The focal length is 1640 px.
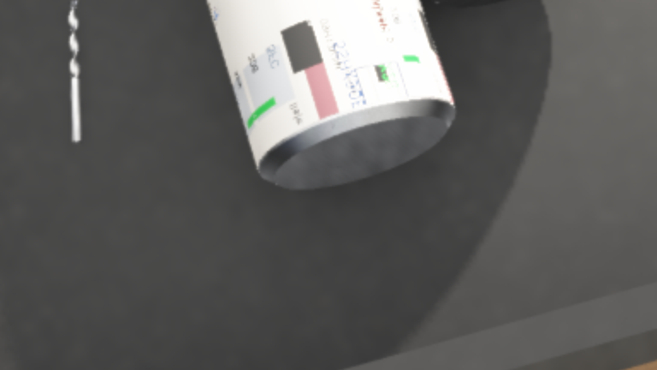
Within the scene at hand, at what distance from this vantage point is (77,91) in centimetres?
56.8

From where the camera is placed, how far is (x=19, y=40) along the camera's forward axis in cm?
57.7

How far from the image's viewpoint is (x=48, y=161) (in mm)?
564

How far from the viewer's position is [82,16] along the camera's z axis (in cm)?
58.0

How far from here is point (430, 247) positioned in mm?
559

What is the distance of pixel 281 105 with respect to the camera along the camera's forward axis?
51.1 centimetres

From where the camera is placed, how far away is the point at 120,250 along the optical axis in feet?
1.823

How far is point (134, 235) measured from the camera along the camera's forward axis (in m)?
0.557

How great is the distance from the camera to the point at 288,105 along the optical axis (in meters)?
0.509
